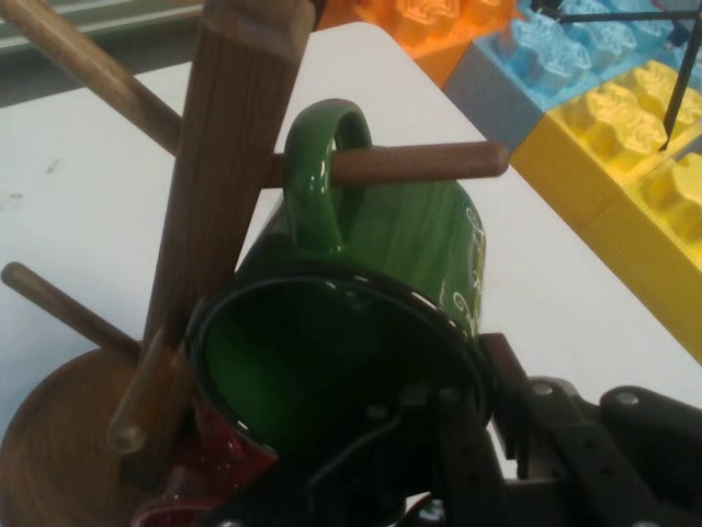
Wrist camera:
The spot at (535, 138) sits 0.934 m from the camera.
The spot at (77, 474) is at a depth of 0.348 m.
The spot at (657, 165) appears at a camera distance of 0.932 m.
